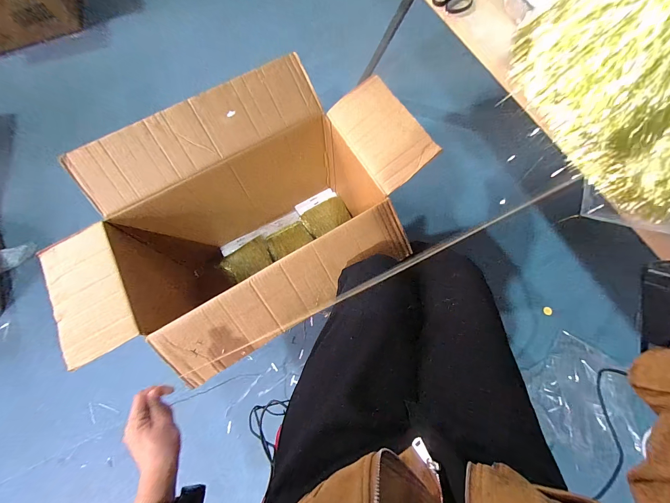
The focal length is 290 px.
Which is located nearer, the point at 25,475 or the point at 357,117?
the point at 357,117

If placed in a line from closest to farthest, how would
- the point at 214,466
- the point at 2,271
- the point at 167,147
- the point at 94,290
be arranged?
the point at 94,290 → the point at 167,147 → the point at 214,466 → the point at 2,271

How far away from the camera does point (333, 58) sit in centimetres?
175.9

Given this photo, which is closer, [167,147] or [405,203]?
[167,147]

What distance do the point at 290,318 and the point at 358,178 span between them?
0.424m

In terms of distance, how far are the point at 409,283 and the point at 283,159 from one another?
0.569m

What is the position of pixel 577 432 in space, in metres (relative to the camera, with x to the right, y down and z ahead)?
(0.731, 0.545, 0.865)

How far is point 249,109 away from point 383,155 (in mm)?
363

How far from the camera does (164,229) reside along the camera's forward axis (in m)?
0.832

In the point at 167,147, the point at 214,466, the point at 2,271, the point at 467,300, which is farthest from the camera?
the point at 2,271

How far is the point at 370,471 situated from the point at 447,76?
148.9 centimetres

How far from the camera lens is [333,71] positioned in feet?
5.875

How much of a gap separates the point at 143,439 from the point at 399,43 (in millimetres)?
1599

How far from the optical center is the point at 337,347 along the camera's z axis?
495 millimetres

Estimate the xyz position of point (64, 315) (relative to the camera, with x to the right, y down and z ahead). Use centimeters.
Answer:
(-58.4, 13.7, 61.8)

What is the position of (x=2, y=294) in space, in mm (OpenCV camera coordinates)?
(-1198, 155, 1034)

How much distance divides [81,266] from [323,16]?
179.1cm

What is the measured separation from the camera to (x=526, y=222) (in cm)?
106.9

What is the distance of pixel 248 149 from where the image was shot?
0.769m

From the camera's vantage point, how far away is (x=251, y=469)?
0.922 m

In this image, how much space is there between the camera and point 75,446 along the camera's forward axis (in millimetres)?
969

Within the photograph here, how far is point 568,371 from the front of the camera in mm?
922

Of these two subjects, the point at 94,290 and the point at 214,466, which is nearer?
the point at 94,290
